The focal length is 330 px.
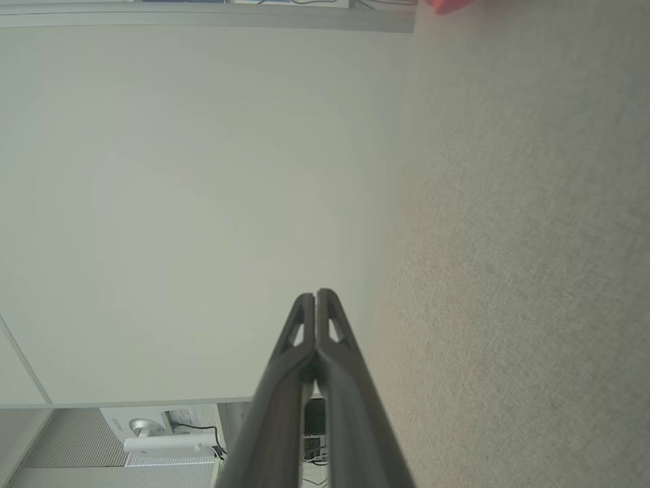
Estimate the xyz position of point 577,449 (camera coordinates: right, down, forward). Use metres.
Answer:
(0.108, 0.088, 0.136)

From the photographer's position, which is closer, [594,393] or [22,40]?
[594,393]

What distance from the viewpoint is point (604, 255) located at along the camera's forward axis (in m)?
0.131

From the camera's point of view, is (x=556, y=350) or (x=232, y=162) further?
(x=232, y=162)

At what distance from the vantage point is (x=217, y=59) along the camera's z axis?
59.4 cm

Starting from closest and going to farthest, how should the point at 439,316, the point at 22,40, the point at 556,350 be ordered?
the point at 556,350
the point at 439,316
the point at 22,40

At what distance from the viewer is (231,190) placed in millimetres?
692

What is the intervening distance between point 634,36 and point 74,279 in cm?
91.2

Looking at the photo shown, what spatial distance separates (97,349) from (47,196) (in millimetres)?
388

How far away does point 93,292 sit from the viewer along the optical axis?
737 millimetres

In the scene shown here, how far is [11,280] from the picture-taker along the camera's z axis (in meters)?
0.691

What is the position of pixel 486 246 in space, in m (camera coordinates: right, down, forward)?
(0.097, 0.002, 0.205)

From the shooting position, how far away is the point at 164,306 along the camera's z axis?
30.66 inches

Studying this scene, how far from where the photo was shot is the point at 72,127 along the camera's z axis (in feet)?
1.956

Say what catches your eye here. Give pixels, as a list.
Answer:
- red garment [456,6]

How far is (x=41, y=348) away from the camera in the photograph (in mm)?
765

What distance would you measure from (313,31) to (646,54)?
1.911 feet

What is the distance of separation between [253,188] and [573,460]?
2.164 feet
